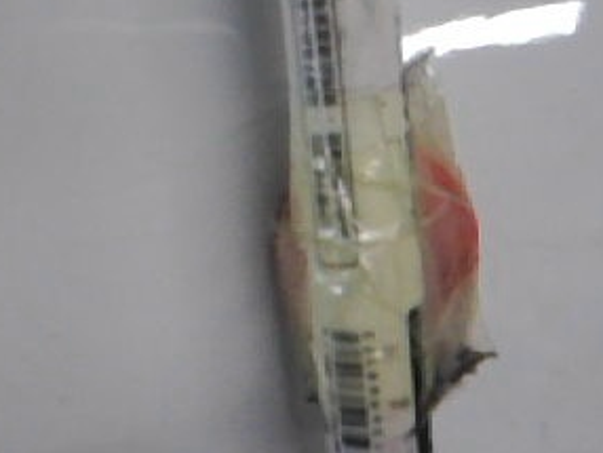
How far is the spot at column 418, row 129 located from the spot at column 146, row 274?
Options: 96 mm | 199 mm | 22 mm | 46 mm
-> 46 mm
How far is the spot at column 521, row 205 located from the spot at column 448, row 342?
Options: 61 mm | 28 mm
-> 28 mm
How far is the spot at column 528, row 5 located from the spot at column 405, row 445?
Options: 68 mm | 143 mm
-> 68 mm
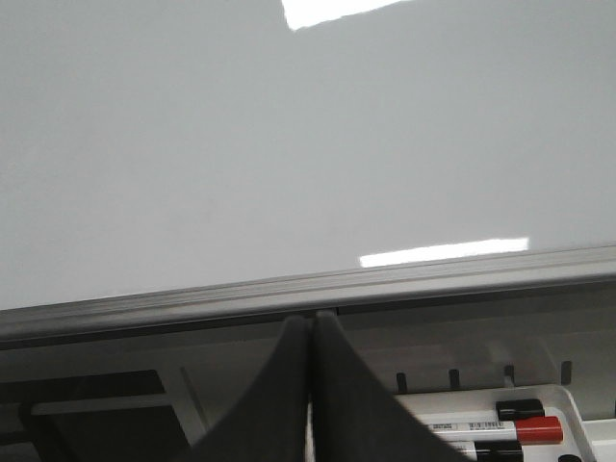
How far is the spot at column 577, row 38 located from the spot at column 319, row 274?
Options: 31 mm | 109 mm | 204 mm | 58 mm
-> 204 mm
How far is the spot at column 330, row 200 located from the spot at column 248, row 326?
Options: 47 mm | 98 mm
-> 98 mm
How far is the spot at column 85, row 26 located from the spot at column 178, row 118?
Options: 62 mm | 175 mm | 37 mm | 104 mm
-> 104 mm
